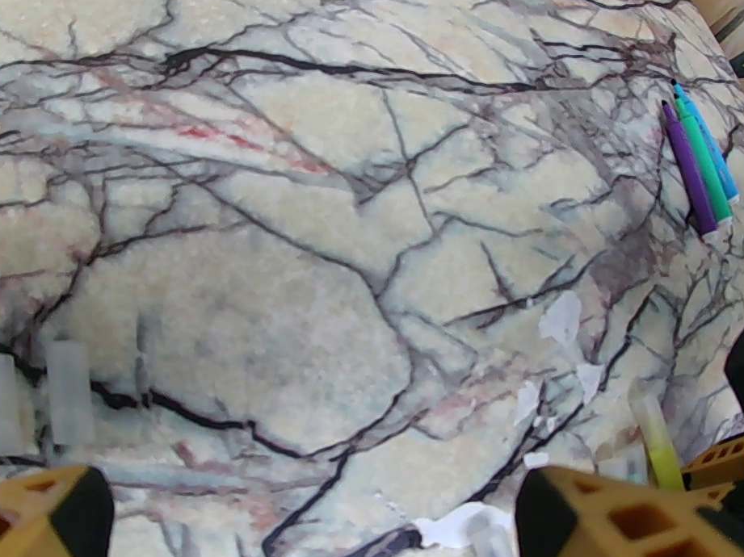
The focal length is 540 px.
Does moving the translucent pen cap at (x=490, y=542) to the image centre require decreasing its x-coordinate? Answer: Yes.
Coming at the translucent pen cap at (x=490, y=542) from the side nearest the gripper: is that from the right or left in the image? Answer: Left.
